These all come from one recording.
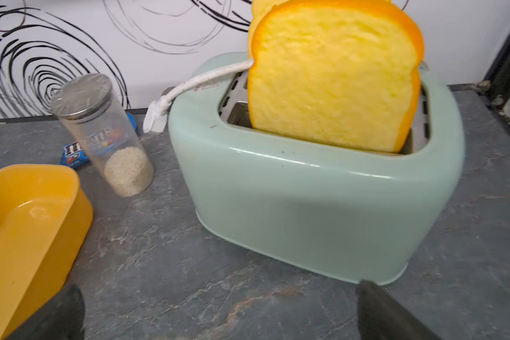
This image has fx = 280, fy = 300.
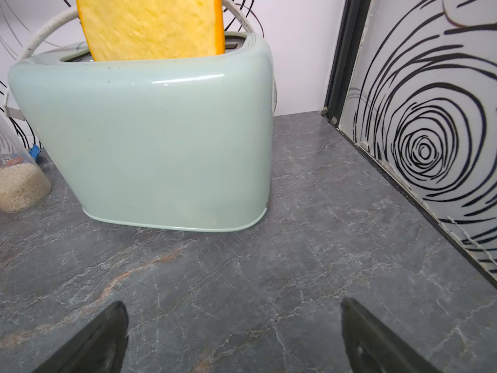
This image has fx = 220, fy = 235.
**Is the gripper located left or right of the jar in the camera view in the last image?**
Right.

